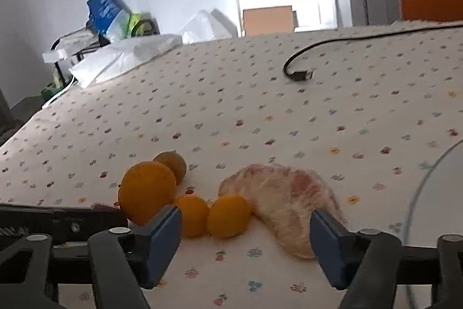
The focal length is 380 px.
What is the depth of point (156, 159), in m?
0.268
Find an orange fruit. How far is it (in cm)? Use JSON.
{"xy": [229, 214], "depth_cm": 21.3}
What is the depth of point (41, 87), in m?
2.416
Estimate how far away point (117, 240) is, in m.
0.090
